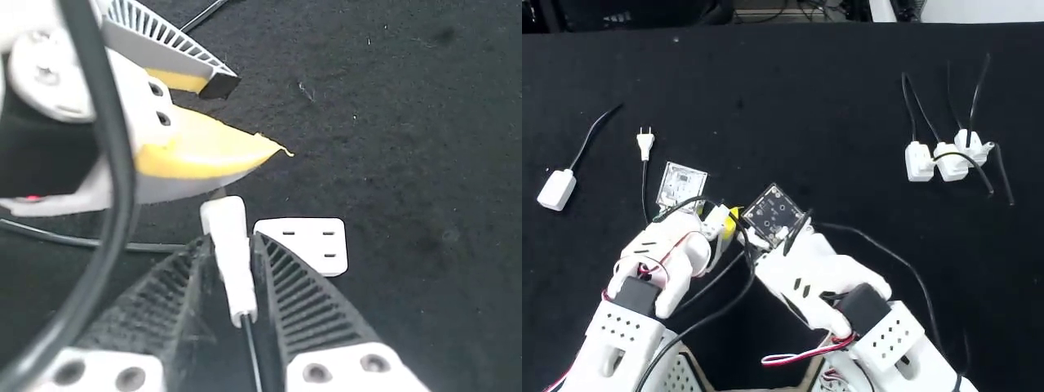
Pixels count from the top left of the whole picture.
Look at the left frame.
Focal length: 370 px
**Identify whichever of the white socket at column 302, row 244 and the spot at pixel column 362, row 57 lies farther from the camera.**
The spot at pixel column 362, row 57, I'd say.

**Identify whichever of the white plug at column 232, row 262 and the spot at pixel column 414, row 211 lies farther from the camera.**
The spot at pixel column 414, row 211, I'd say.

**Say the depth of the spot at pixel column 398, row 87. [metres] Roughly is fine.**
About 0.26 metres.

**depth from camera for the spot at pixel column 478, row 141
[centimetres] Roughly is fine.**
Its depth is about 25 centimetres.

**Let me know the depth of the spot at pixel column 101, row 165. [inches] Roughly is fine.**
Around 3 inches.

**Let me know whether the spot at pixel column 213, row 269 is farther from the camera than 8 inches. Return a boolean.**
false

